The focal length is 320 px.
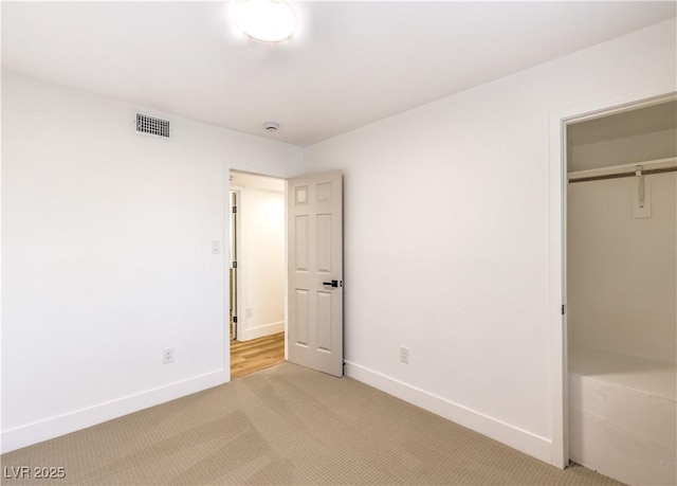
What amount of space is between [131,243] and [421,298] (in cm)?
233

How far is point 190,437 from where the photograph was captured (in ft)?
7.06

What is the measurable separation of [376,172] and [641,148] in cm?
208

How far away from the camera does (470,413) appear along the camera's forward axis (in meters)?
2.27

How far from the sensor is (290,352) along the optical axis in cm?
356

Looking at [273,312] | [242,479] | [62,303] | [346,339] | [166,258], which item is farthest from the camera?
[273,312]

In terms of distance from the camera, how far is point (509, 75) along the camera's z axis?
2.09 metres

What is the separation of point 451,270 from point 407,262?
1.27ft

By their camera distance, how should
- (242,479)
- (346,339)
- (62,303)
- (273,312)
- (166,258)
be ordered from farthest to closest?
(273,312) → (346,339) → (166,258) → (62,303) → (242,479)

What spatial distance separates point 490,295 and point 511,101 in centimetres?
130

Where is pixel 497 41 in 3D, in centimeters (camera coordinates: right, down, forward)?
(86, -109, 173)

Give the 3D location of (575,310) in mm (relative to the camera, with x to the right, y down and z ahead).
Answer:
(2025, 577, 2719)

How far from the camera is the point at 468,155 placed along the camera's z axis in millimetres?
2303

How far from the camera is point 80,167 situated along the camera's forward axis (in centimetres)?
227

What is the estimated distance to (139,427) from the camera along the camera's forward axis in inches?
89.6

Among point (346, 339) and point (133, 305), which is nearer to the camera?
point (133, 305)

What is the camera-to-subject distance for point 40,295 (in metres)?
2.12

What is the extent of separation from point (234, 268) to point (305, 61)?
3.20 m

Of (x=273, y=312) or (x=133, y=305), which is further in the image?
(x=273, y=312)

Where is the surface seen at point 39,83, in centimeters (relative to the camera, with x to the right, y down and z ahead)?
(-198, -106, 211)

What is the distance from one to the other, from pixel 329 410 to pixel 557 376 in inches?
62.6

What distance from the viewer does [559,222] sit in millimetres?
1865

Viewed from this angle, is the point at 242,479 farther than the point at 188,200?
No
